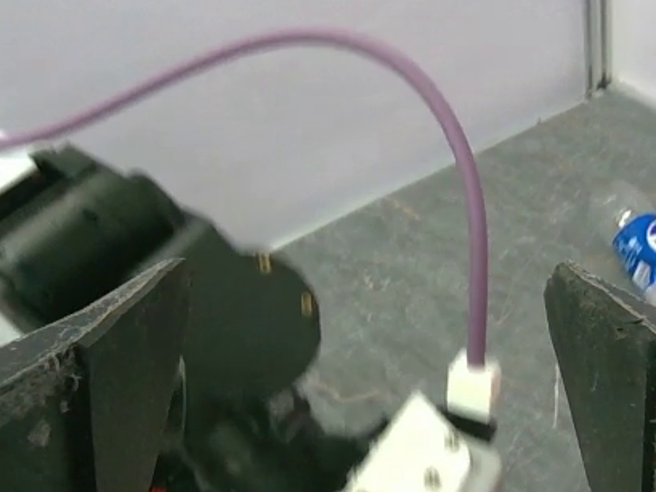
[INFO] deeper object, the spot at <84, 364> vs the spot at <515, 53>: spot at <515, 53>
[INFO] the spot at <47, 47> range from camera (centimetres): 67.7
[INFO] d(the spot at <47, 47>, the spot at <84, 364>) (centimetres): 67.4
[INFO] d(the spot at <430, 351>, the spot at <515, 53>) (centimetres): 48.8
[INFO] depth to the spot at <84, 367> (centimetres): 10.0
